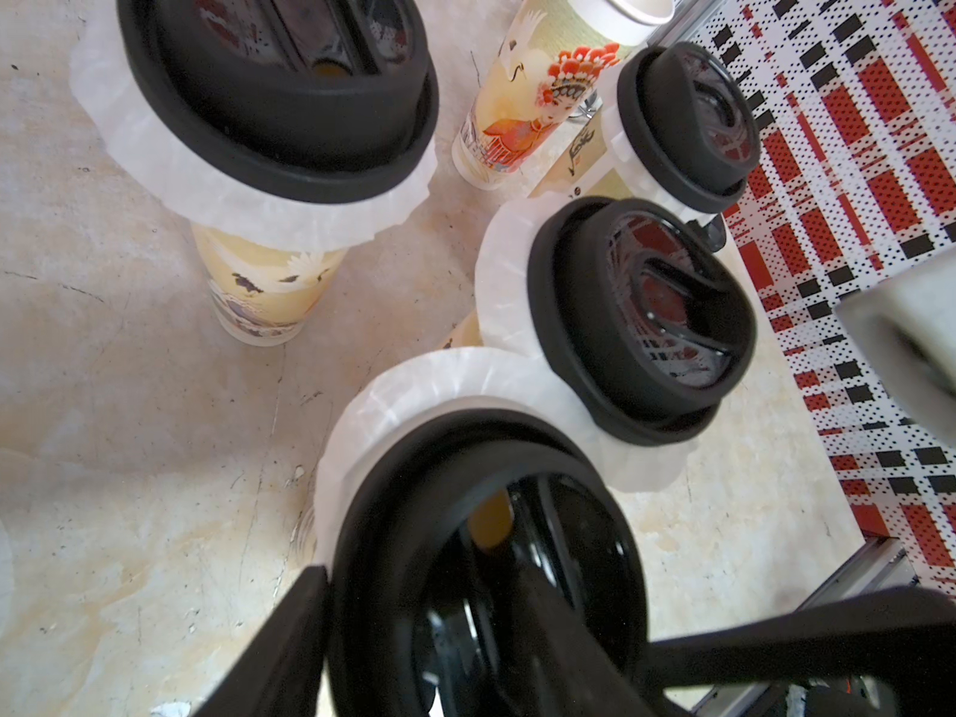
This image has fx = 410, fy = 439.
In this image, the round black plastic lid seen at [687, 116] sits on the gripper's right.
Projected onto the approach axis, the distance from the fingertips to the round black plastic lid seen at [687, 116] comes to 15 centimetres.
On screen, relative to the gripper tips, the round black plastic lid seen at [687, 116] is higher.
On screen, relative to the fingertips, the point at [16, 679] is lower.
